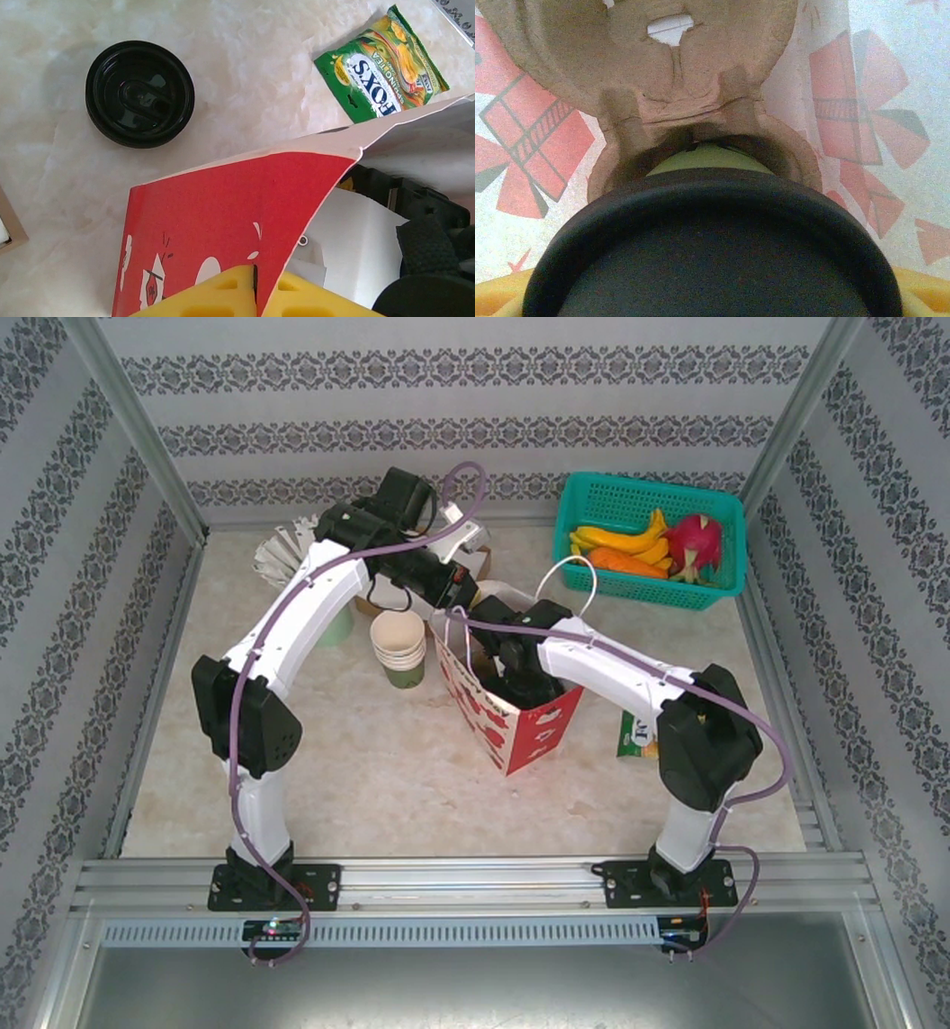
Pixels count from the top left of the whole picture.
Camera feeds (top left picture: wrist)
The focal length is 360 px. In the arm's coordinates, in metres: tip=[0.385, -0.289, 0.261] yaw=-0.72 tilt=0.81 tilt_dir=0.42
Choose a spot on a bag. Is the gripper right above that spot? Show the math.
Bag: pixel (217, 208)
Going straight down, the gripper lands at: (145, 261)
Gap right in the picture: about -0.005 m (measured parallel to the ground, though from here the point appears right of the landing spot)
Gap up in the picture: about 0.022 m
Picture right, in the arm's axes = (cos(yaw), sin(yaw)) = (cos(-0.72), sin(-0.72)) = (0.752, -0.659)
Picture up, in the arm's axes = (-sin(yaw), cos(yaw)) = (0.659, 0.752)
Move = gap right * picture right + gap up * picture up = -0.005 * (0.752, -0.659) + 0.022 * (0.659, 0.752) = (0.011, 0.020) m
New position = tip + move = (0.385, -0.289) + (0.011, 0.020) = (0.396, -0.269) m
Length of the move = sqrt(0.011^2 + 0.020^2) = 0.023 m
Lined up (within 0.02 m)? 0.023 >= 0.02, so no
